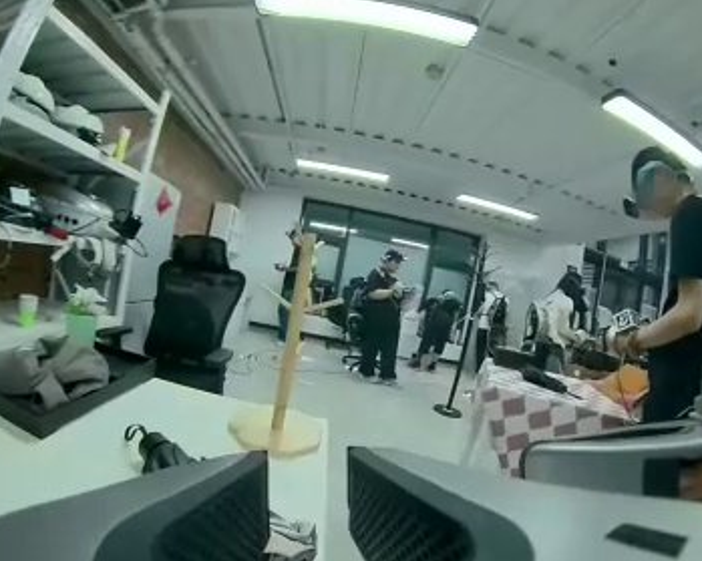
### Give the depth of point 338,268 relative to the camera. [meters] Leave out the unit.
4.794

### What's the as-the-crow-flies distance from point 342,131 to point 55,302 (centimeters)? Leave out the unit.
339.7

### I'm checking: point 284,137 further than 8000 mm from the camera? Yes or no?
No.

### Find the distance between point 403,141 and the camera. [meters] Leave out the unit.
3.575

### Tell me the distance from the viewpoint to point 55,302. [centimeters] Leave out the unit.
129.8

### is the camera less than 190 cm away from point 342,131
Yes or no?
No.

